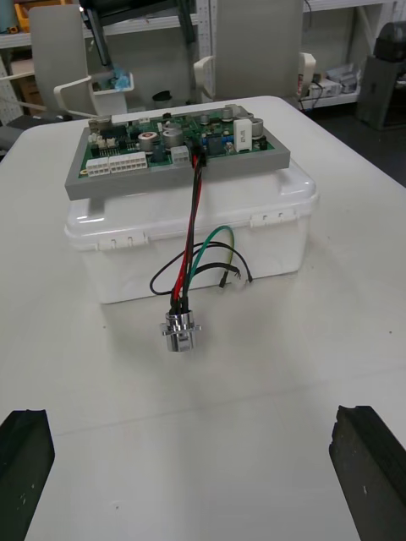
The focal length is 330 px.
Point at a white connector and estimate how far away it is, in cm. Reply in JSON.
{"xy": [178, 155], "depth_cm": 28.3}
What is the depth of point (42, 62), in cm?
167.7
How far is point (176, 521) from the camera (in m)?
0.219
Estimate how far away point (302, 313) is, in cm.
34.8
